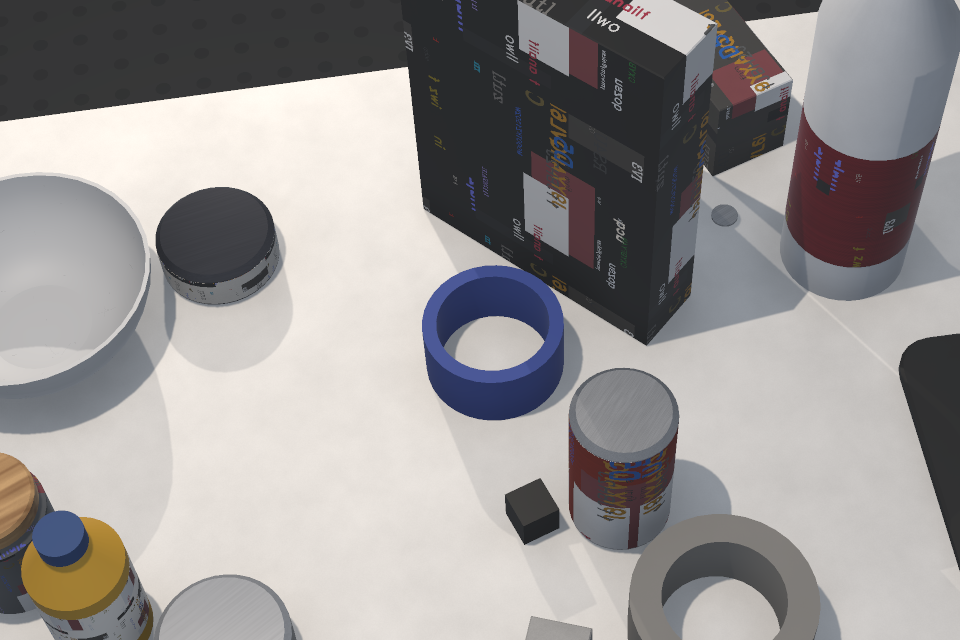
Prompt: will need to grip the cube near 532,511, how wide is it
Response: 0.030 m

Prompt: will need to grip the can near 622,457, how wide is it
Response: 0.063 m

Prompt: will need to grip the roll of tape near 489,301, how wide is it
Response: 0.092 m

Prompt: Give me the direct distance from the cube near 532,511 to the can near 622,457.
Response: 0.110 m

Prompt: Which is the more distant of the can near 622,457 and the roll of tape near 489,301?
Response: The roll of tape

